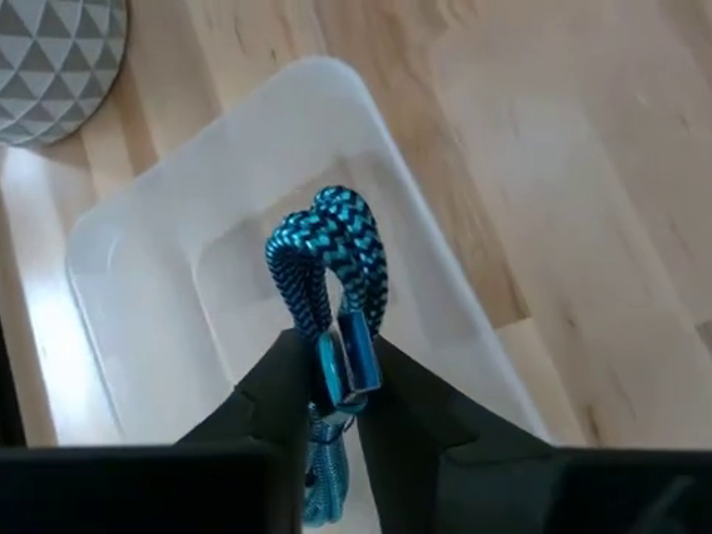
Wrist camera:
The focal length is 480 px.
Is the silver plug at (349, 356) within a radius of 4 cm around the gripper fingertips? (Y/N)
Y
